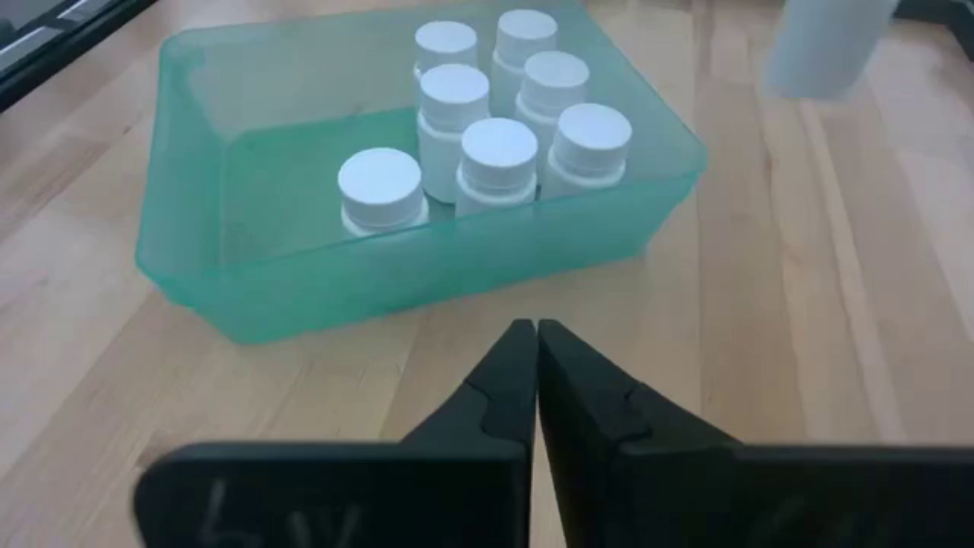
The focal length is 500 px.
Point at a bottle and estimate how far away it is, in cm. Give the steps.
Location: (454, 86)
Edges: (453, 64), (453, 201)
Apparent size = 201 - 64 = 137 px
True size ~ 7.5 cm
Distance from the camera = focal length * true size / apparent size = 500 * 7.5 / 137 = 27.4 cm
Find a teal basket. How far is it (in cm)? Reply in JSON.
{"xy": [285, 93], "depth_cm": 32.3}
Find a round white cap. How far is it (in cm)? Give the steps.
Location: (381, 189)
Edges: (341, 192), (419, 183)
Apparent size = sqrt((419 - 341)**2 + (192 - 183)**2) = 79 px
True size ~ 3.3 cm
Distance from the camera = focal length * true size / apparent size = 500 * 3.3 / 79 = 20.9 cm
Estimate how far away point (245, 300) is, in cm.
20.6
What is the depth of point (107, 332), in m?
0.242
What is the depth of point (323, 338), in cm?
24.5
